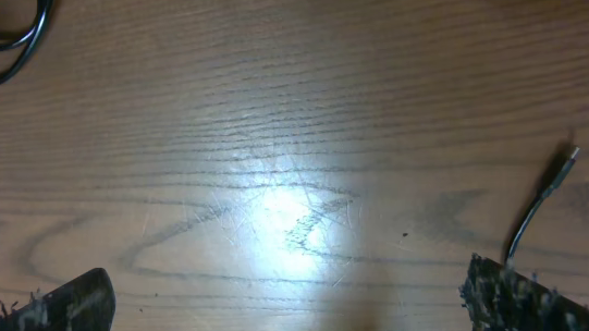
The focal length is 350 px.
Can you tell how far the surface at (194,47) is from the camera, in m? From the lens, the surface at (194,47) is about 0.202 m away.
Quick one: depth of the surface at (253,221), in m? In camera coordinates, the surface at (253,221) has a depth of 0.243 m.
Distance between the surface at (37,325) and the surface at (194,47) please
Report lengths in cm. Straight-line distance, the surface at (37,325) to the surface at (194,47): 16.9 cm.
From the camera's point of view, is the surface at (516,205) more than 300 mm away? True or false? False
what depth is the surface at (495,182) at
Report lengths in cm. Relative to the camera, the surface at (495,182) sits at a depth of 21.4 cm.
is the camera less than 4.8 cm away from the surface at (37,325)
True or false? False
